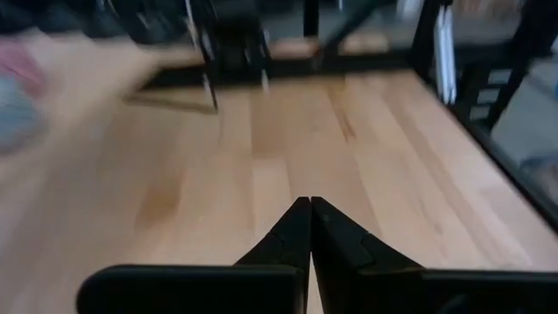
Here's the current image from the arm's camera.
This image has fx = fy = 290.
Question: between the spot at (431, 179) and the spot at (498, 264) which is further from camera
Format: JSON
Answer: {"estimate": "spot at (431, 179)"}

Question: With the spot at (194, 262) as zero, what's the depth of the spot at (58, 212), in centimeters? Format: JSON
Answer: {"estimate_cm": 5.1}

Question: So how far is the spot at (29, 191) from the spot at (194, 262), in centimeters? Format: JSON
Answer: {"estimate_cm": 26.2}

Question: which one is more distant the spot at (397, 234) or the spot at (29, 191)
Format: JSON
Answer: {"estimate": "spot at (29, 191)"}

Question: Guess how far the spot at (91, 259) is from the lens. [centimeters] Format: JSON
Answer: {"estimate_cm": 30.3}

